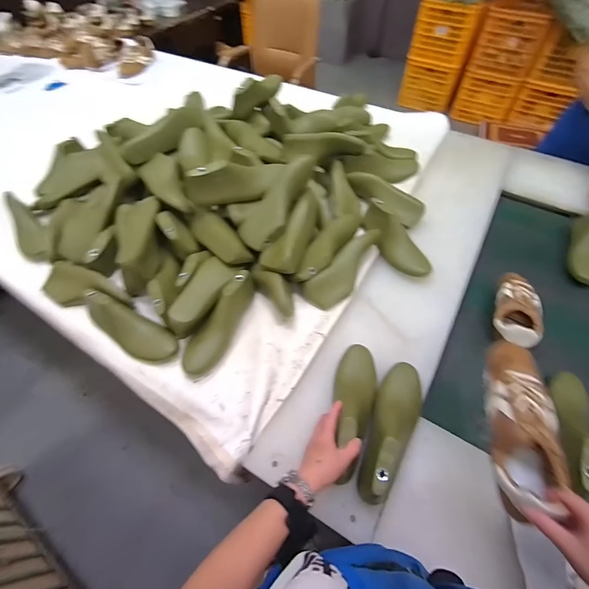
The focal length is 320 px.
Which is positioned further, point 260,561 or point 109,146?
point 109,146

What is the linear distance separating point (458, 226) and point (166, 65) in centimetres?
162.0

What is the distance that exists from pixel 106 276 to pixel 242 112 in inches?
25.60

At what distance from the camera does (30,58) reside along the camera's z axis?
5.127ft

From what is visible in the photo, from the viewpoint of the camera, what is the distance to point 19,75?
153.7 centimetres

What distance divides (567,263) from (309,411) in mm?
858

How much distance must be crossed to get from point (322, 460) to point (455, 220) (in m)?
0.793

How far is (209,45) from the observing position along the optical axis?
2.305m

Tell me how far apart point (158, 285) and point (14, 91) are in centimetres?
154.6

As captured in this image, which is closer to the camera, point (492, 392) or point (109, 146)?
point (492, 392)

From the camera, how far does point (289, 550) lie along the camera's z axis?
0.481 meters

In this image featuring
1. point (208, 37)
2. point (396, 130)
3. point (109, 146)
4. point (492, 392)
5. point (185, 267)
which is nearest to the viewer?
point (492, 392)

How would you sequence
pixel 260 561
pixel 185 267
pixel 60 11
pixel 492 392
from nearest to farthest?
pixel 260 561 → pixel 492 392 → pixel 185 267 → pixel 60 11

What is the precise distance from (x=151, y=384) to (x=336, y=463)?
416mm

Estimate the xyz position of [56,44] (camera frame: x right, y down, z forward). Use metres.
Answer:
(-1.224, -1.283, 1.628)

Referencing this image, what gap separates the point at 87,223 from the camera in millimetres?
842

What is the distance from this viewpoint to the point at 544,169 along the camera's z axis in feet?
3.577

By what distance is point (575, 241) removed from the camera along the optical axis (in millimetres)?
914

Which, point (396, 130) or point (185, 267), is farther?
point (396, 130)

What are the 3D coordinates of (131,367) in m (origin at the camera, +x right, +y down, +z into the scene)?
(-0.348, 0.156, 0.677)

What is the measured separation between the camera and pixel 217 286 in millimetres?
691

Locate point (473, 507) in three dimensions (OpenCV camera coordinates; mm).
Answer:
(321, 382, 570)

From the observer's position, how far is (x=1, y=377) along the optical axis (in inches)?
61.92
